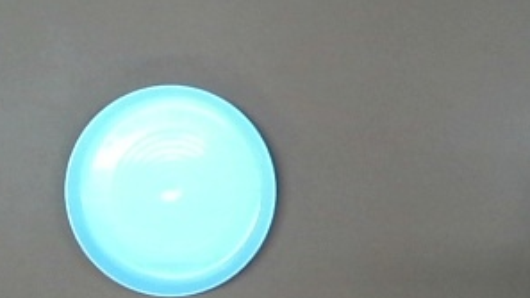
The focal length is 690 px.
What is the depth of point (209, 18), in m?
0.623
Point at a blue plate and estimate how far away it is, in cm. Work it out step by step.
Position in the image: (170, 190)
Endpoints: (63, 191), (277, 191)
Apparent size = 277 - 63 = 214 px
Real size ≈ 19.0 cm
Depth = focal length · real size / apparent size = 690 · 19.0 / 214 = 61.3 cm
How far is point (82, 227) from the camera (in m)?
0.618
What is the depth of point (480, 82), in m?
0.619
